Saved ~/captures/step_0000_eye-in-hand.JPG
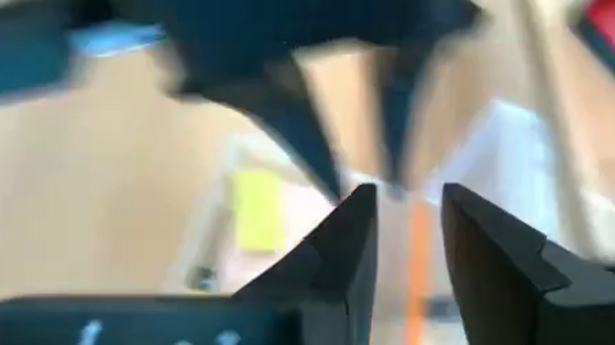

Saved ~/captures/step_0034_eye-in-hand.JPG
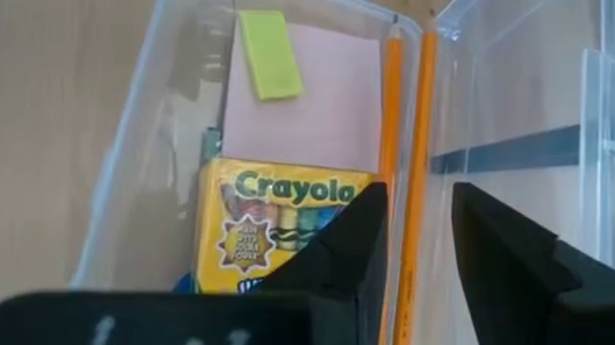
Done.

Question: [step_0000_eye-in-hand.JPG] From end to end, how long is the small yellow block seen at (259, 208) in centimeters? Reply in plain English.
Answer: Measured along its longest side, the small yellow block seen at (259, 208) is about 5.1 cm.

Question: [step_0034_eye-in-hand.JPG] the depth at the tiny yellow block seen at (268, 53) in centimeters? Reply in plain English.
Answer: The camera sees the tiny yellow block seen at (268, 53) at a depth of 22.2 cm.

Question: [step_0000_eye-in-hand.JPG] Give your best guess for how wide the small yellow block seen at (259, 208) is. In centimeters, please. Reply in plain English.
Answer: From the image, the width of the small yellow block seen at (259, 208) is estimated at 3.1 cm.

